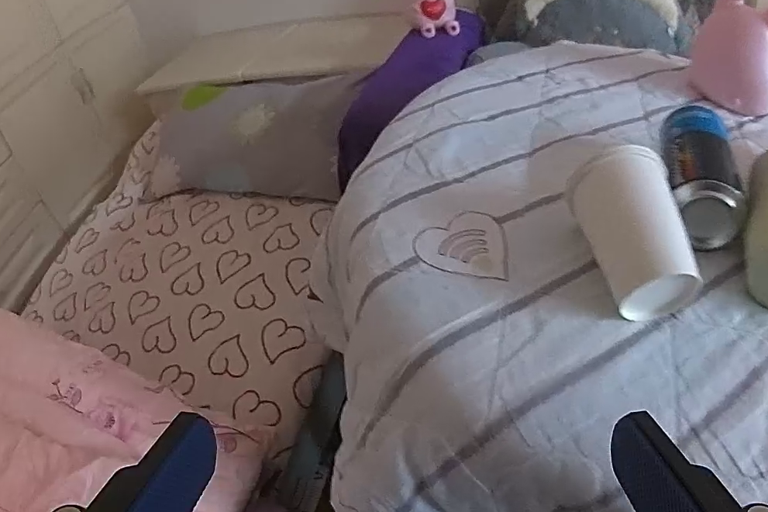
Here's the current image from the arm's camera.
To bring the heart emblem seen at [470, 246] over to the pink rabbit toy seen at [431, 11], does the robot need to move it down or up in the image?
up

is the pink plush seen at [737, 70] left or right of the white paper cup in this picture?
right

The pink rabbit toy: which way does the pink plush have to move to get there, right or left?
left

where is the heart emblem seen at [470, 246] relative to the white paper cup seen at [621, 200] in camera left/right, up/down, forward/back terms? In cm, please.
8.4 cm left, 2.4 cm down, 6.2 cm forward

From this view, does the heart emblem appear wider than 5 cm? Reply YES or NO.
YES

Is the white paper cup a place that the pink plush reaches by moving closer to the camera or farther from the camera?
closer

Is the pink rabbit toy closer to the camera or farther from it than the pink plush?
farther

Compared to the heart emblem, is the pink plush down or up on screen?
up

